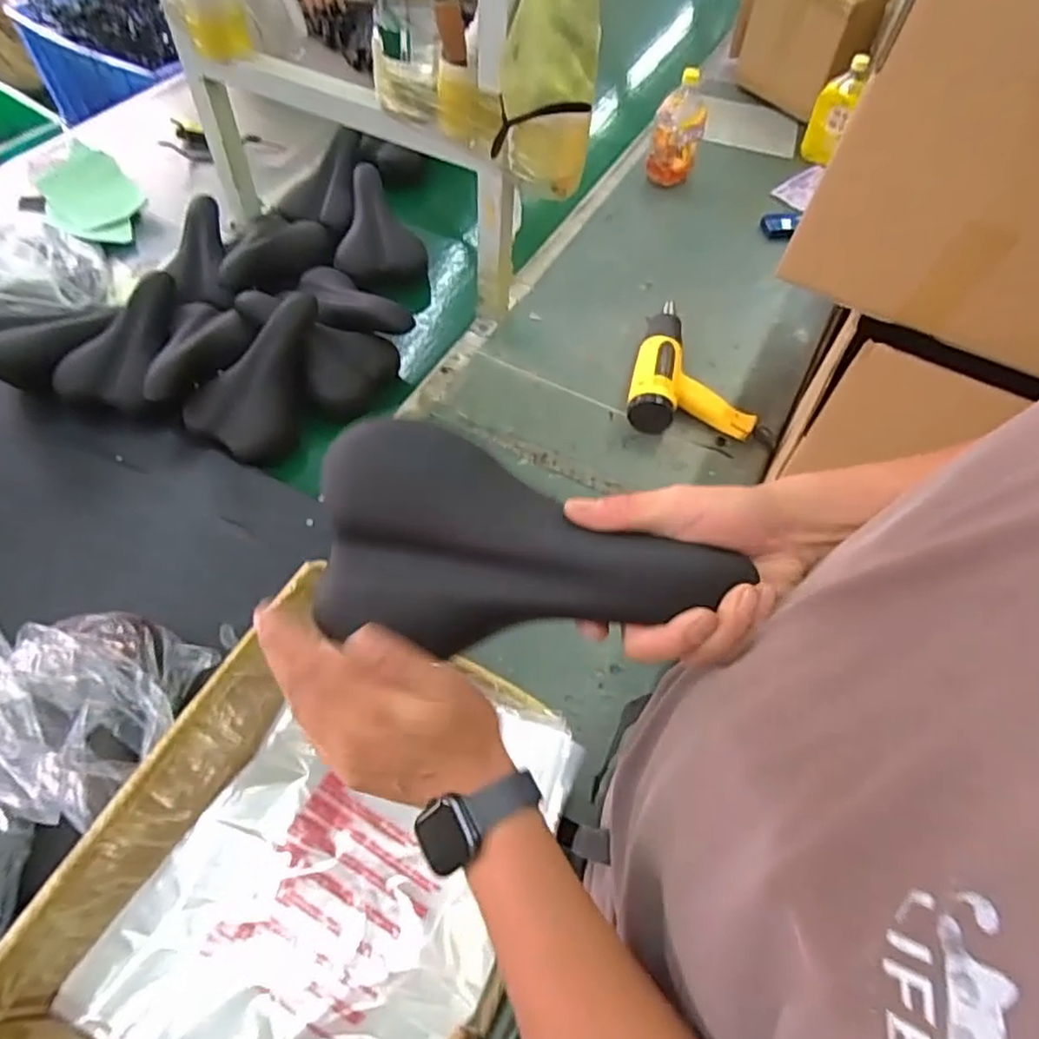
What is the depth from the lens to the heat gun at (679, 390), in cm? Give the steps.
Opposite edges: (666, 302), (666, 429)
Physical span across the view ~ 20.2 cm
Apparent span = 429 - 302 = 127 px
Focal length ~ 670 px
Distance from the camera = focal length * physical span / apparent span = 670 * 20.2 / 127 = 106.6 cm
